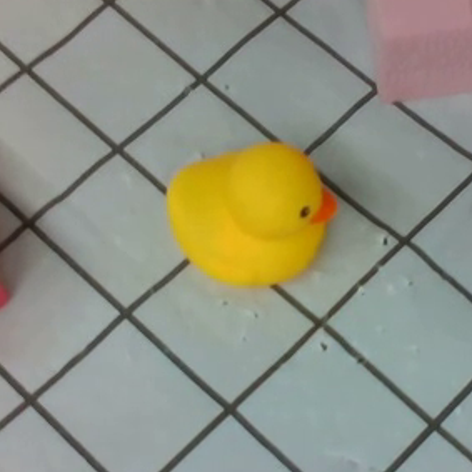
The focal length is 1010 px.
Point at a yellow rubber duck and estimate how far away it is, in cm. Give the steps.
Pixel: (252, 209)
Edge pixels: (177, 239), (332, 195)
Size in pixels = sqrt((332 - 177)**2 + (239 - 195)**2) = 161 px
Real size ~ 5.1 cm
Distance = focal length * real size / size in pixels = 1010 * 5.1 / 161 = 32.0 cm
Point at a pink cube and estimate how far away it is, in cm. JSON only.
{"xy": [431, 9], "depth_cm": 32.0}
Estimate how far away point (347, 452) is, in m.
0.30
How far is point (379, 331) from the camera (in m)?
0.32
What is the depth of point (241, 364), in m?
0.31
